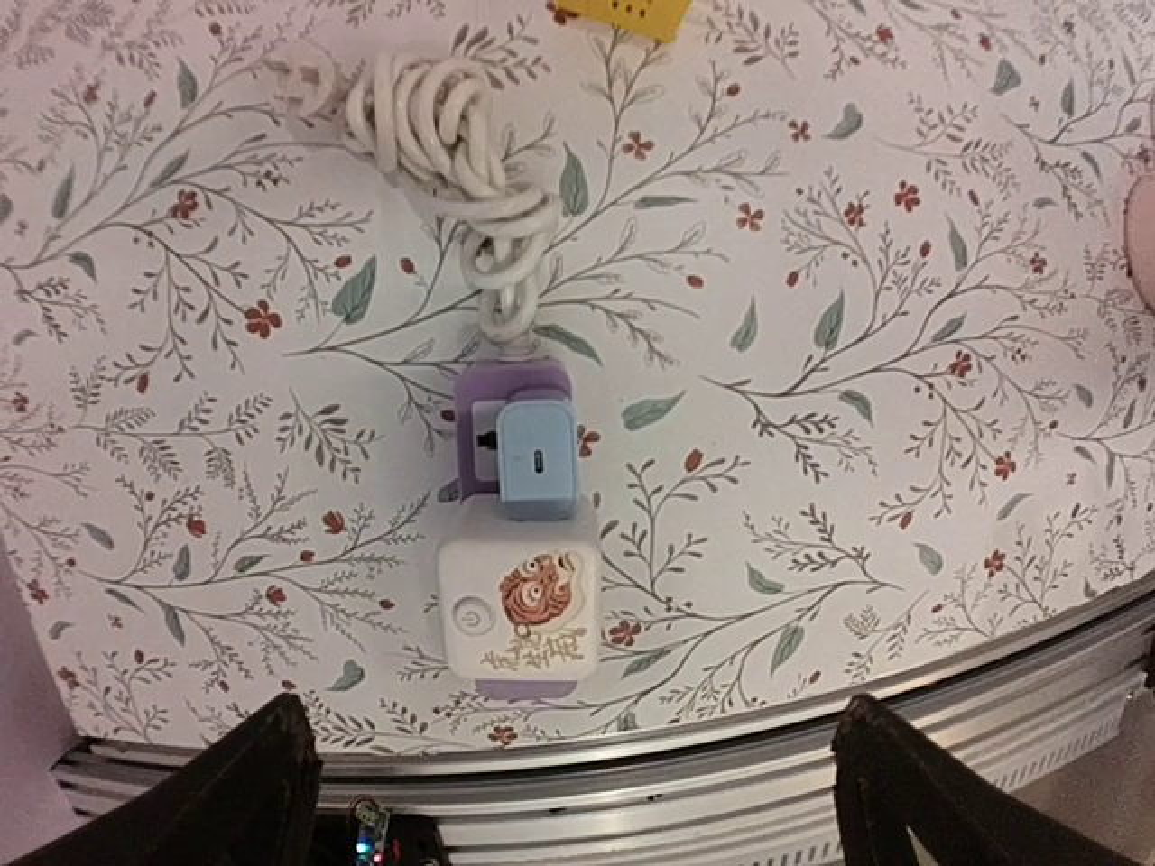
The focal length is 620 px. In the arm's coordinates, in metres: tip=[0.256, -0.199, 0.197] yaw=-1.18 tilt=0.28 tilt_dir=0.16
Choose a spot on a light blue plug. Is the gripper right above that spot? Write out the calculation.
Light blue plug: pixel (538, 486)
Spot straight below the gripper: (551, 525)
Error right in the image: about -0.004 m
Error up in the image: about 0.010 m
Image right, in the arm's axes = (cos(yaw), sin(yaw)) = (cos(-1.18), sin(-1.18)) = (0.381, -0.925)
Image up, in the arm's axes = (-sin(yaw), cos(yaw)) = (0.925, 0.381)
Move = error right * image right + error up * image up = -0.004 * (0.381, -0.925) + 0.010 * (0.925, 0.381) = (0.008, 0.008) m
New position = tip + move = (0.256, -0.199) + (0.008, 0.008) = (0.264, -0.191) m
Length of the move = sqrt(0.008^2 + 0.008^2) = 0.011 m
Lined up (within 0.02 m)? 0.011 < 0.02, so yes
